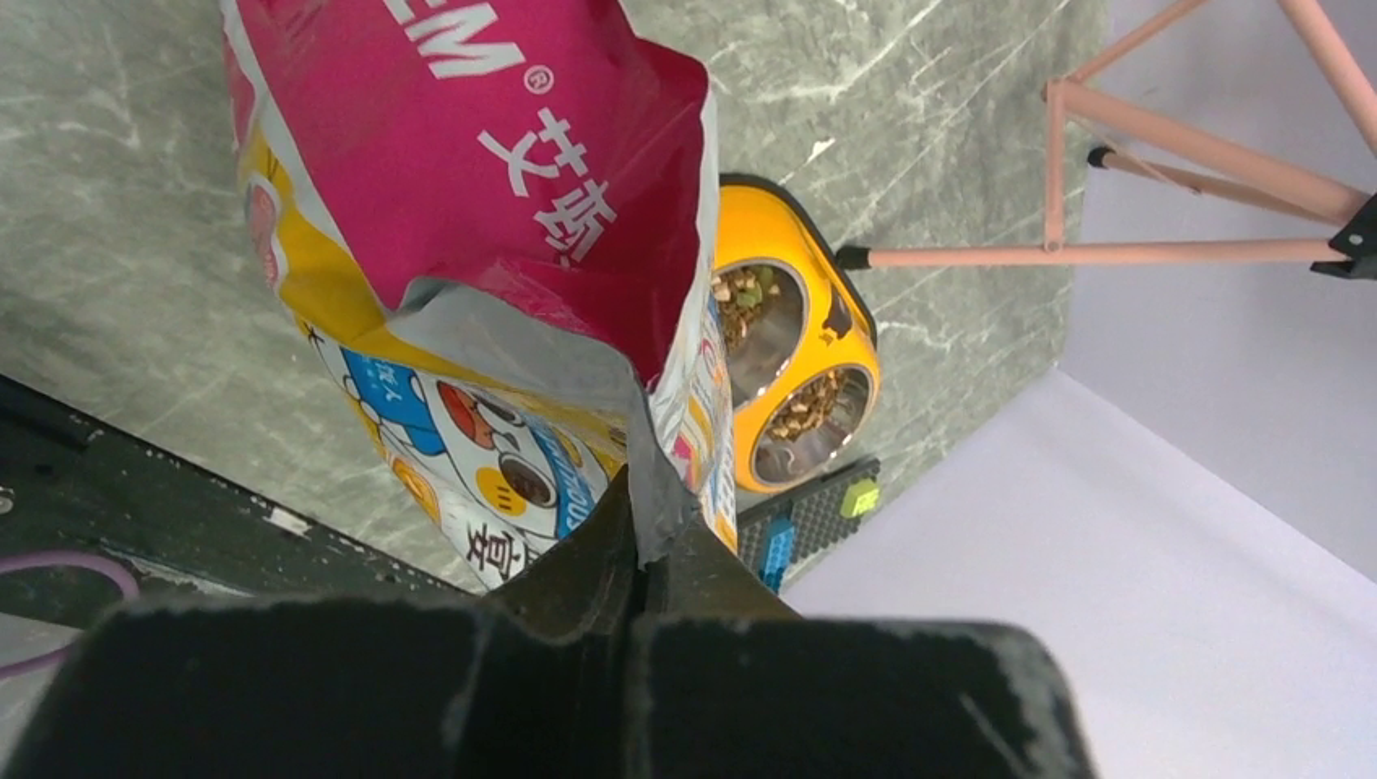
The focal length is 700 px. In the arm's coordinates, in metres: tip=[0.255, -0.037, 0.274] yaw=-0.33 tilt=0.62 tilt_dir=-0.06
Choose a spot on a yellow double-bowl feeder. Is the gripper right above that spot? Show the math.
Yellow double-bowl feeder: at (791, 307)
Where the gripper would land: (340, 103)
Gap right in the image ~ 0.255 m
Gap up in the image ~ -0.184 m
Image right, in the arm's axes = (cos(yaw), sin(yaw)) = (cos(-0.33), sin(-0.33)) = (0.946, -0.324)
Image up, in the arm's axes = (-sin(yaw), cos(yaw)) = (0.324, 0.946)
Move = gap right * image right + gap up * image up = 0.255 * (0.946, -0.324) + (-0.184) * (0.324, 0.946) = (0.182, -0.257) m
New position = tip + move = (0.255, -0.037) + (0.182, -0.257) = (0.437, -0.294) m
Length of the move = sqrt(0.182**2 + (-0.257)**2) = 0.315 m
Lined up (within 0.02 m)? 0.315 >= 0.02, so no
